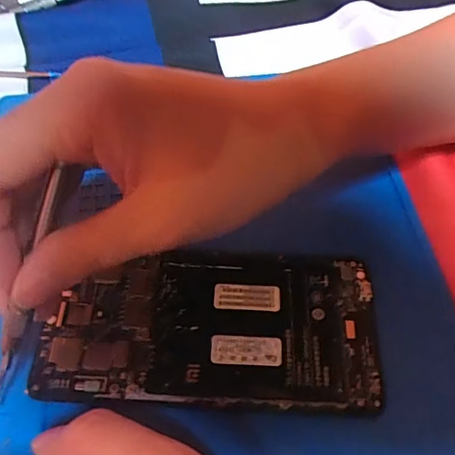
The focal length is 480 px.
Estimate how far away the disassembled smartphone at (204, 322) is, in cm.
21.6
